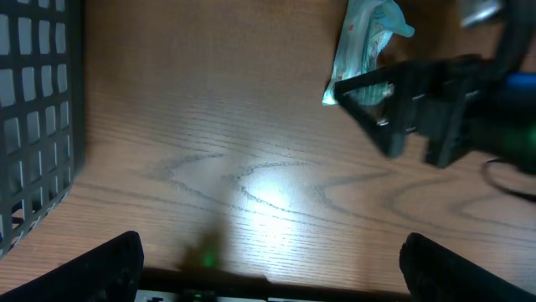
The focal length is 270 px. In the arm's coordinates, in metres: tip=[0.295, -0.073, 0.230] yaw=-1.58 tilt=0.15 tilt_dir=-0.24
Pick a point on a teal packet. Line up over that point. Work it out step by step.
Teal packet: at (364, 50)
Spot straight below the gripper: (263, 118)
Error right in the image ≈ 0.096 m
Error up in the image ≈ 0.075 m
Image right, in the arm's axes = (cos(yaw), sin(yaw)) = (cos(-1.58), sin(-1.58)) = (-0.009, -1.000)
Image up, in the arm's axes = (-sin(yaw), cos(yaw)) = (1.000, -0.009)
Move = error right × image right + error up × image up = 0.096 × (-0.009, -1.000) + 0.075 × (1.000, -0.009) = (0.074, -0.097) m
Goal = tip + move = (0.295, -0.073) + (0.074, -0.097) = (0.369, -0.170) m
Length of the move = √(0.074² + (-0.097)²) = 0.122 m
Lined up to begin with (within 0.02 m)? 0.122 ≥ 0.02, so no
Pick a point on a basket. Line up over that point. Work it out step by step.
Basket: at (33, 126)
Spot straight below the gripper: (263, 118)
Error right in the image ≈ -0.195 m
Error up in the image ≈ 0.010 m (measured in the arm's xy plane; from this camera angle, the point appears below the landing spot)
Image right, in the arm's axes = (cos(yaw), sin(yaw)) = (cos(-1.58), sin(-1.58)) = (-0.009, -1.000)
Image up, in the arm's axes = (-sin(yaw), cos(yaw)) = (1.000, -0.009)
Move = error right × image right + error up × image up = -0.195 × (-0.009, -1.000) + 0.010 × (1.000, -0.009) = (0.012, 0.195) m
Goal = tip + move = (0.295, -0.073) + (0.012, 0.195) = (0.307, 0.122) m
Length of the move = √(0.012² + 0.195²) = 0.195 m
Lined up to begin with (within 0.02 m)? 0.195 ≥ 0.02, so no
